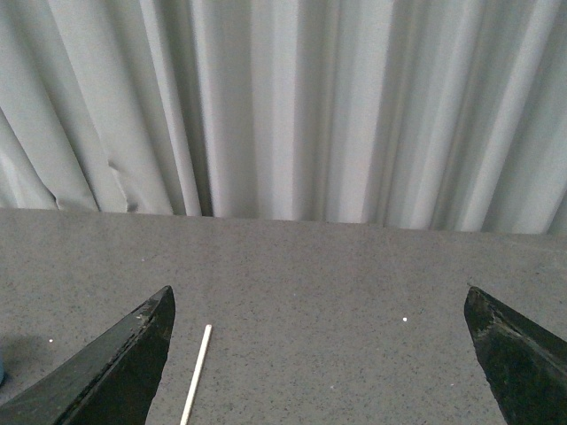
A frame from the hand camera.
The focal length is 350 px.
**how much to nudge the hand left or right for the stick
Options: 11 centimetres right | 11 centimetres left**
11 centimetres left

**Is it an upward or downward move in the gripper's image to point at the stick?
Options: up | down**
down

**Compute the distance along the gripper's forward axis from the finger tips to the stick.
Options: 51 centimetres | 24 centimetres**
24 centimetres

